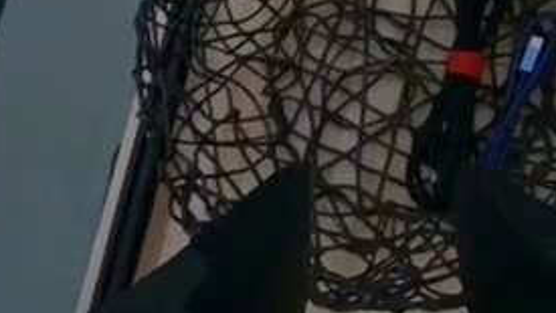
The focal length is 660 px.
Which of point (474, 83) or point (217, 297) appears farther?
point (474, 83)

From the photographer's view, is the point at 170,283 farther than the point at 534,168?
No

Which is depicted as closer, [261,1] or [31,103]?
[261,1]

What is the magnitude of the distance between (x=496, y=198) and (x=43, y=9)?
174.5 cm

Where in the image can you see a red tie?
[461, 61]

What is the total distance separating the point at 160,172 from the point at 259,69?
0.359ft

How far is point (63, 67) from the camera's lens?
1.628 m

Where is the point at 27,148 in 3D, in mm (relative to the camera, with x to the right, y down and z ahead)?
(-596, -24, 1627)

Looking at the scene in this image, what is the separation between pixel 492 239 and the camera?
87 mm

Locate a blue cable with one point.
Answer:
(522, 81)

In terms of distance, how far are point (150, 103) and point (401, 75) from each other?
0.189 metres

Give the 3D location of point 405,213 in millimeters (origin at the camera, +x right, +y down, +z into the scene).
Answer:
(87, 38, 446)

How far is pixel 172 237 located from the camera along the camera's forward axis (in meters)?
0.504

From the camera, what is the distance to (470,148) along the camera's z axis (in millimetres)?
429

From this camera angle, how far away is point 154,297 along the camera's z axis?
67 millimetres

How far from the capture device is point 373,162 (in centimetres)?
46.1

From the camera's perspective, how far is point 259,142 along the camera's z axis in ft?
1.604

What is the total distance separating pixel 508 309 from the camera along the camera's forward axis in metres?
0.086

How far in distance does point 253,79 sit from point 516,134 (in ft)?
0.648
